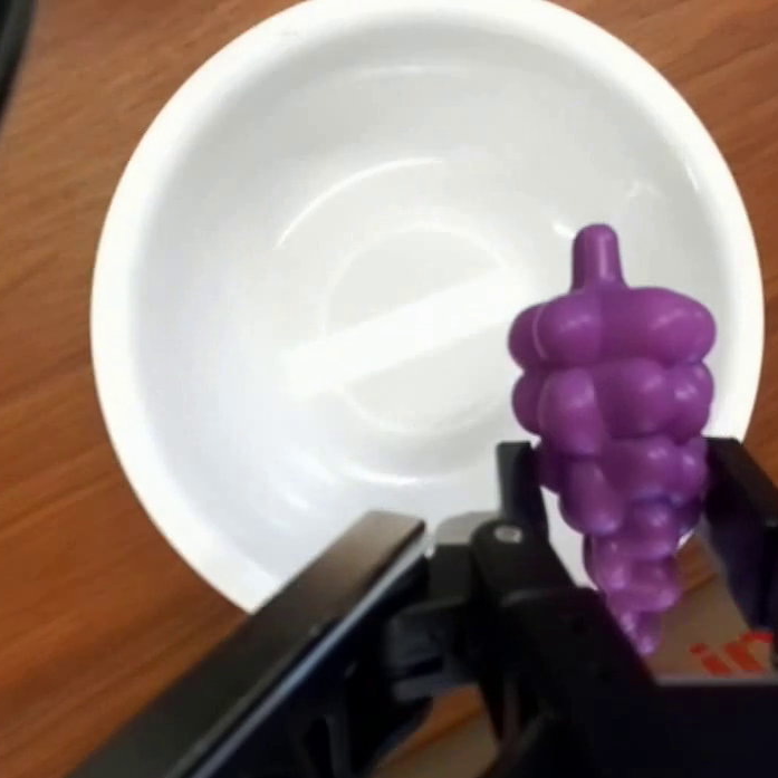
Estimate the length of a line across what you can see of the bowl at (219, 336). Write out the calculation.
Real span ≈ 19.9 cm
Edges: (94, 370), (718, 151)
Span in pixels = √((718 − 94)² + (370 − 151)²) = 661 px
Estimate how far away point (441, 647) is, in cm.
11.8
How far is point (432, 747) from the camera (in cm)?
33.4
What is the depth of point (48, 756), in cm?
31.6
